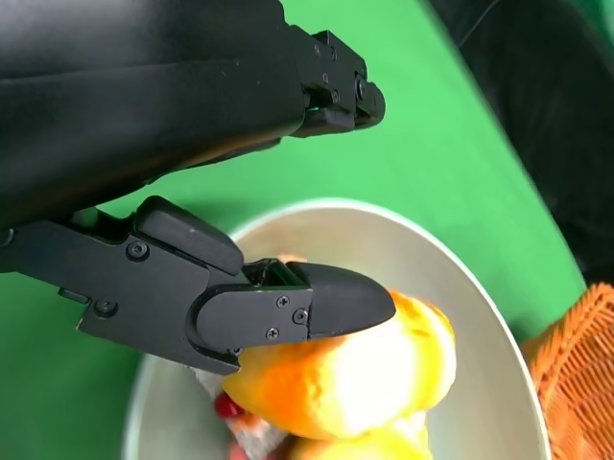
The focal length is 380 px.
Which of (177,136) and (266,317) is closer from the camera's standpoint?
(177,136)

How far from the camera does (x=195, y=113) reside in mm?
77

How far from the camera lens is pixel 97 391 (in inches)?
7.57

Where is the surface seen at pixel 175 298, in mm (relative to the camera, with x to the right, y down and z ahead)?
(-36, 18, 98)

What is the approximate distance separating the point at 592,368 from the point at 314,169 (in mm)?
305

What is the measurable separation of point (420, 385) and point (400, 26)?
1.581 ft

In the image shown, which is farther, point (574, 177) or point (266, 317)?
point (574, 177)

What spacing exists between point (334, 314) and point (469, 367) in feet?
0.51

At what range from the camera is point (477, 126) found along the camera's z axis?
0.48m

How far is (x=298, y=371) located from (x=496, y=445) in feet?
0.48

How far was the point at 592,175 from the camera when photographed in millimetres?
685

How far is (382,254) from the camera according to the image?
24.2 centimetres

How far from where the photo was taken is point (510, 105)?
74.6cm

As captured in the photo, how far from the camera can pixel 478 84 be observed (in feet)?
2.54

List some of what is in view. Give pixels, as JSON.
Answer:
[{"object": "roll", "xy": [355, 374]}]

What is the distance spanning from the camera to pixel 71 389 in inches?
7.39

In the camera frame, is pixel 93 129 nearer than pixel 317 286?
Yes

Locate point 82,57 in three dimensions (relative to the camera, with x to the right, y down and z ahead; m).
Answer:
(-0.038, -0.029, 0.061)
